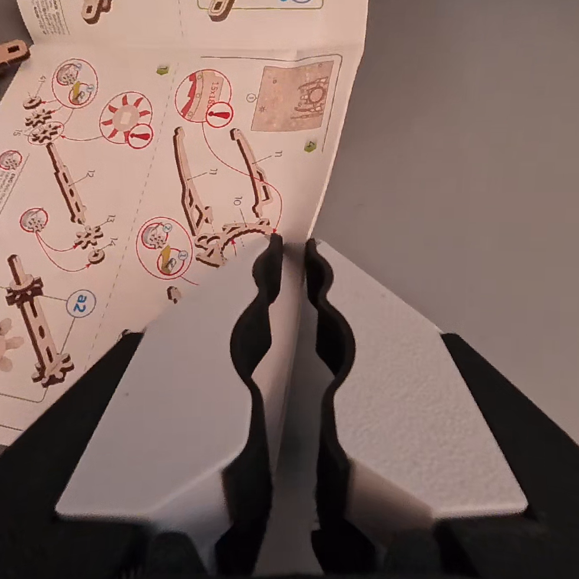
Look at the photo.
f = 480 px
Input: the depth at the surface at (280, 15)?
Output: approximately 0.194 metres
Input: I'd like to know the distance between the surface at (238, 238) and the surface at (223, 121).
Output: approximately 0.052 metres
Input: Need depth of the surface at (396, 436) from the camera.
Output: approximately 0.074 metres
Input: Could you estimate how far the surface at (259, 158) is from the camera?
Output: approximately 0.183 metres
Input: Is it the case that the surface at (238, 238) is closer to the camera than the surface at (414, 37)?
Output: yes
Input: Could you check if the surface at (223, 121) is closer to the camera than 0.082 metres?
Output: no
